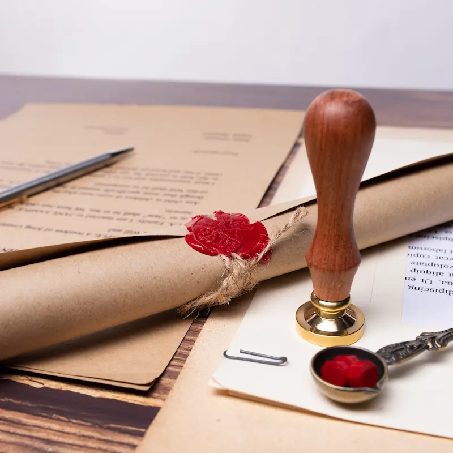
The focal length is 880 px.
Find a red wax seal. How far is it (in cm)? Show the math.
Pixel: (227, 235)
Opposite edges: (188, 230), (268, 242)
Size in pixels = √((268 − 188)² + (242 − 230)²) = 81 px
Actual size ≈ 3.2 cm
Distance = focal length × actual size / size in pixels = 880 × 3.2 / 81 = 34.8 cm
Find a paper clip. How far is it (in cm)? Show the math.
Pixel: (256, 360)
Opposite edges: (223, 354), (287, 360)
Size in pixels = √((287 − 223)² + (360 − 354)²) = 64 px
Actual size ≈ 2.2 cm
Distance = focal length × actual size / size in pixels = 880 × 2.2 / 64 = 30.3 cm
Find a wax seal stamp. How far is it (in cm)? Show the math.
Pixel: (334, 223)
Opposite edges: (327, 345), (341, 89)
Size in pixels = √((341 − 327)² + (345 − 89)²) = 256 px
Actual size ≈ 8.6 cm
Distance = focal length × actual size / size in pixels = 880 × 8.6 / 256 = 29.6 cm
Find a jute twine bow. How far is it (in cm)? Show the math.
Pixel: (239, 272)
Opposite edges: (185, 315), (306, 209)
Size in pixels = √((306 − 185)² + (315 − 209)²) = 161 px
Actual size ≈ 6.1 cm
Distance = focal length × actual size / size in pixels = 880 × 6.1 / 161 = 33.3 cm
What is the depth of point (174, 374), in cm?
31.0
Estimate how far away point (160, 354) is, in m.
0.317
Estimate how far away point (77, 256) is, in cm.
32.8
